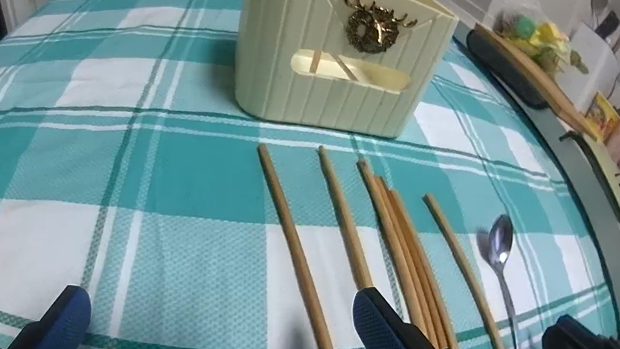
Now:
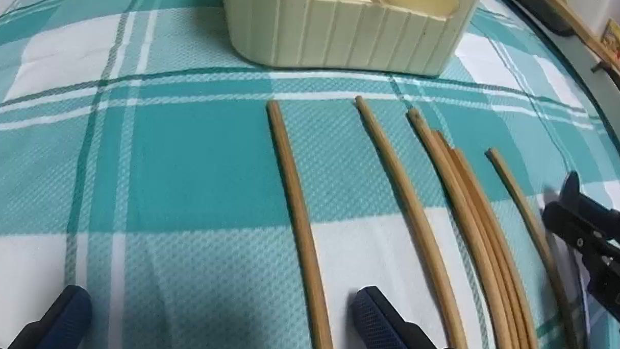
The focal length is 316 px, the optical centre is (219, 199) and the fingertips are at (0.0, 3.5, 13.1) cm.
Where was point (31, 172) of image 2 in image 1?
[76, 161]
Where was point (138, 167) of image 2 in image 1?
[158, 171]
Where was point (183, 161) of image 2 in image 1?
[190, 173]
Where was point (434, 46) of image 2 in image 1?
[388, 114]
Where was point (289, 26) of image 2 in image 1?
[277, 92]
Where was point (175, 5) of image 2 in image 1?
[198, 60]
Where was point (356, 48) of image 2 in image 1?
[326, 111]
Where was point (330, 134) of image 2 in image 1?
[294, 170]
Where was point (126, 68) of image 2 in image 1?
[156, 102]
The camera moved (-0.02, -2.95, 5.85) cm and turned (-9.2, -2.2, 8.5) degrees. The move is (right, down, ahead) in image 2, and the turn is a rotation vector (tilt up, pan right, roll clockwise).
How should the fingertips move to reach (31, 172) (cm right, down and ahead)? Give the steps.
Same point in image 1: (76, 161)
Lens distortion: too large to triangulate
Depth ≈ 13.9 cm
Right of the camera ≈ -9.5 cm
Down from the camera ≈ -1.3 cm
Offset = (right, down, depth) - fingertips = (-9.5, -1.3, 13.9) - (0.0, 3.5, 13.1) = (-9.5, -4.8, 0.8) cm
If I closed now, would that point be between the fingertips? no
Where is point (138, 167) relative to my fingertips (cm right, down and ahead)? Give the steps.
Same point in image 1: (158, 171)
Lens distortion: small
Without the rotation = (158, 171) rotated by (9.2, 2.2, -8.5) degrees = (162, 128)
Shift in y = 128 - 167 = -39 px
Pixels from centre = 128 - 199 = -71 px
Depth = (focal length · move down - pixels from centre · move ahead) / shift = (316 · (-2.95) - (-71) · 5.85) / (-39) = (-932.2 - (-415.35)) / (-39) = -516.85 / (-39) = 13.3 cm
Right of the camera = (x - centre x) · depth / focal length = (138 - 219) · 13.3 / 316 = -3.4 cm
Down from the camera = (y - centre y) · depth / focal length = (167 - 199) · 13.3 / 316 = -1.3 cm
Offset = (right, down, depth) - fingertips = (-3.4, -1.3, 13.3) - (0.0, 3.5, 13.1) = (-3.4, -4.8, 0.2) cm
If I closed now, would that point be between the fingertips? no
